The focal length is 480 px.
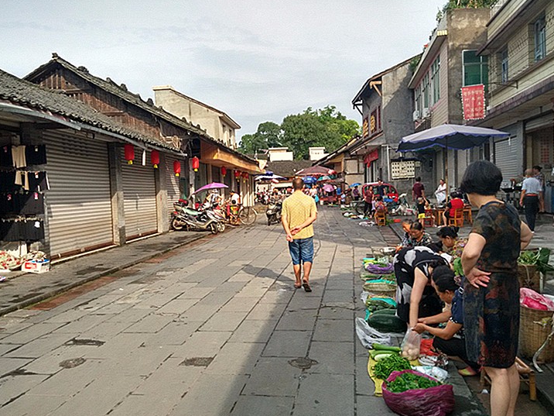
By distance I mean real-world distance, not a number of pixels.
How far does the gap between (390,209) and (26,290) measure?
15693mm

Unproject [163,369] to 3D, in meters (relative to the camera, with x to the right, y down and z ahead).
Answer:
(-0.98, 1.40, 4.13)

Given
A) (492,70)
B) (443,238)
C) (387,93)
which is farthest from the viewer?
(387,93)

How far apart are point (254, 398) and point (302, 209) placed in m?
3.78

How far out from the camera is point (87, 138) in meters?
11.1

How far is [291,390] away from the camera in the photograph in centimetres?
364

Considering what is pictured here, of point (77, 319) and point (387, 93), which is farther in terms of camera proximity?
point (387, 93)

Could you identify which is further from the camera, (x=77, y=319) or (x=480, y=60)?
(x=480, y=60)

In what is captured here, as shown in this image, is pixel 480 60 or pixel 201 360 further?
pixel 480 60

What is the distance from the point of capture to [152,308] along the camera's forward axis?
20.5ft

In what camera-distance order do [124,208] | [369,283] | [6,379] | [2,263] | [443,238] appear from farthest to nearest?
[124,208] > [2,263] > [369,283] > [443,238] > [6,379]

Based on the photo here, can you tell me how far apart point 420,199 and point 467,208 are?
1.60 metres

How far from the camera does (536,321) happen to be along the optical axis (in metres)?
3.75

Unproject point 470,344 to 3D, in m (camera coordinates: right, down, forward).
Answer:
(1.16, 0.82, 2.86)

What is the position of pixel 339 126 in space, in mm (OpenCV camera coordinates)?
(9166, -11945, 70576)

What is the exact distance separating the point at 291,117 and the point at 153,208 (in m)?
54.6

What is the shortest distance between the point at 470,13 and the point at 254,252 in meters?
13.0

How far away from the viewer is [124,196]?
44.0 ft

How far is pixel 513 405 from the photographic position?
2832 mm

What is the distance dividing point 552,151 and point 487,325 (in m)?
13.6

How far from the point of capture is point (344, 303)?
246 inches

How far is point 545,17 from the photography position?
12752 mm

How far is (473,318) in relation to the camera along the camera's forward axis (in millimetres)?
2807
